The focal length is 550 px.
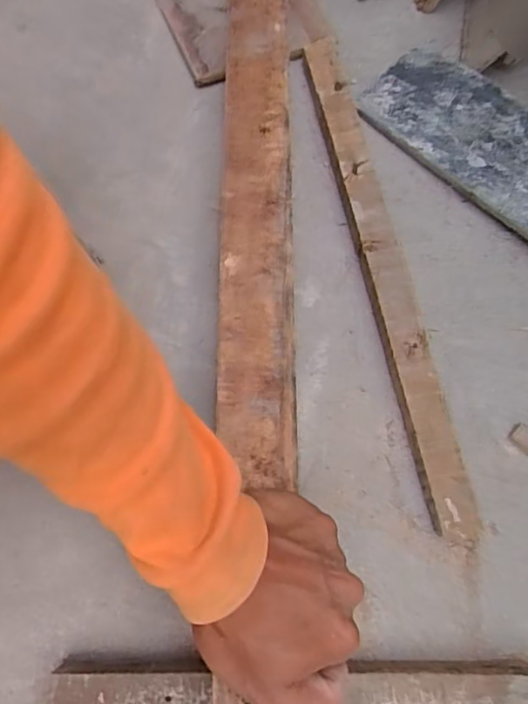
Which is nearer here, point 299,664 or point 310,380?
point 299,664

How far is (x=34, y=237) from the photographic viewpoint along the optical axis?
169mm

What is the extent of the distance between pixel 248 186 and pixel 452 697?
1.200 ft

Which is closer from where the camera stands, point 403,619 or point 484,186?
point 403,619

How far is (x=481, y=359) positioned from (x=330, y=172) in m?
0.209

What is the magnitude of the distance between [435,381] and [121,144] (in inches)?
13.48

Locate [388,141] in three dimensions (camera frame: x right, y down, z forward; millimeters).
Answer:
(112, -190, 496)

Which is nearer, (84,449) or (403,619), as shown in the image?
(84,449)

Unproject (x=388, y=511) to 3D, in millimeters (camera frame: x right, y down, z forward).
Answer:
(91, 117, 401)

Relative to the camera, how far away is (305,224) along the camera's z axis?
1.570ft

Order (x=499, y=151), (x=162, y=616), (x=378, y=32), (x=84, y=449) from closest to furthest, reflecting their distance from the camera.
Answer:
(x=84, y=449)
(x=162, y=616)
(x=499, y=151)
(x=378, y=32)

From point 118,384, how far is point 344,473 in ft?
0.797

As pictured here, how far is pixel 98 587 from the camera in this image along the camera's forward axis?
0.376m

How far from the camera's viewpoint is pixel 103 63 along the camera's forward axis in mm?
519

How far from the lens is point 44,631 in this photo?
1.204 ft

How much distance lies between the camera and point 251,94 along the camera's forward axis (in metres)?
0.447

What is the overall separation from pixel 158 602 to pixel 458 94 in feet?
1.595

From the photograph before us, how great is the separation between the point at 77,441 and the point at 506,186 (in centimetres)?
41.7

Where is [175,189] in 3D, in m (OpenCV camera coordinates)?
(-0.078, -0.143, 0.483)

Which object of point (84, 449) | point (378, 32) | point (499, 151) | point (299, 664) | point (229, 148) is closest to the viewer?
point (84, 449)

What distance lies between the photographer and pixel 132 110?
50.8cm

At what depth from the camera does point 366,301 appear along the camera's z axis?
45.2 centimetres

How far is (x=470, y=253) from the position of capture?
1.543 feet
